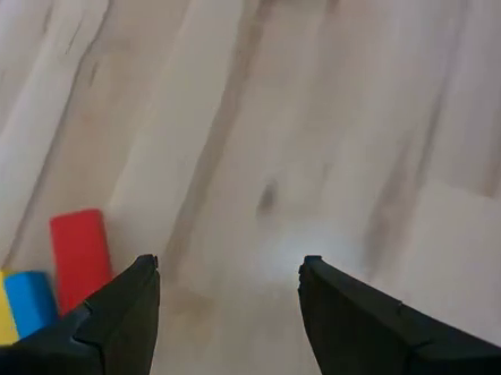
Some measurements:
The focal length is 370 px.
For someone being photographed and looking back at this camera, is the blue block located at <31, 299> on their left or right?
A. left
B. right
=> B.
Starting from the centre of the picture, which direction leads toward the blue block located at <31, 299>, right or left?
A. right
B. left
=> B.
